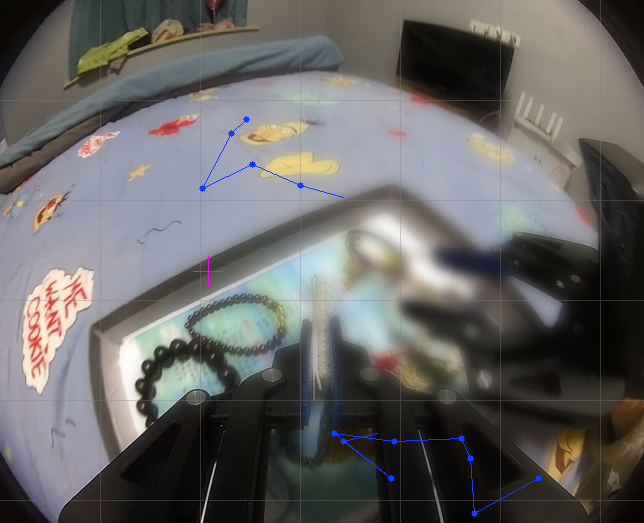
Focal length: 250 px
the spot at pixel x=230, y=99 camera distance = 53.5 cm.
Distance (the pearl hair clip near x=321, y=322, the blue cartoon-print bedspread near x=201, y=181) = 25.1 cm.
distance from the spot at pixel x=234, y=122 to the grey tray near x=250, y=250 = 37.8 cm.
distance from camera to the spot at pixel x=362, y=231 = 22.2 cm.
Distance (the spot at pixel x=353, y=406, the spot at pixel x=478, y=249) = 15.7 cm.
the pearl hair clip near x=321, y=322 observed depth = 13.1 cm.
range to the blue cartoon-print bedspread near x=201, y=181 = 27.6 cm.
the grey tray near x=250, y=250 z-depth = 17.7 cm.
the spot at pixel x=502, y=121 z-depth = 88.3 cm.
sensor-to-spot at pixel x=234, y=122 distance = 41.1 cm.
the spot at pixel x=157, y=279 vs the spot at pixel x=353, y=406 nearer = The spot at pixel x=353, y=406.
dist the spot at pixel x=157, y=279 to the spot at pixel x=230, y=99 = 59.5 cm.
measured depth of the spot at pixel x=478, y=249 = 16.3 cm.
